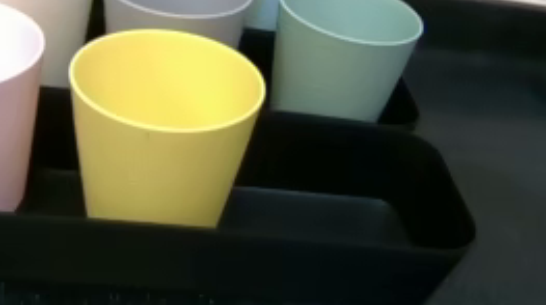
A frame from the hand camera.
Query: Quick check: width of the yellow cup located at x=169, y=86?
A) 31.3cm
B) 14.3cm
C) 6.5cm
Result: C
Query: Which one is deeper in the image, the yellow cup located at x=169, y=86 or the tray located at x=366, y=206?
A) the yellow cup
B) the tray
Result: B
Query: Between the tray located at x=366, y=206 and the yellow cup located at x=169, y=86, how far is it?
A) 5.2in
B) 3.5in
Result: A
